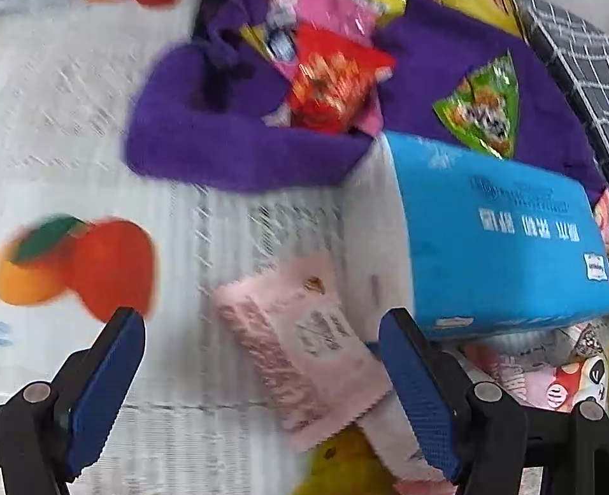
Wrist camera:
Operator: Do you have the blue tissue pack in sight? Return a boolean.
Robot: true
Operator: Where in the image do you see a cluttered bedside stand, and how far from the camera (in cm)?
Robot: I can't answer that: there isn't a cluttered bedside stand in the photo.
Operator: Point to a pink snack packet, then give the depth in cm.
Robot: (301,343), 15.9 cm
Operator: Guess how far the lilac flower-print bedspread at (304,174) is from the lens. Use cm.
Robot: This image doesn't seem to have a lilac flower-print bedspread in it.
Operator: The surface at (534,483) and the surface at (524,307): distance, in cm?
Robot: I get 12.1 cm.
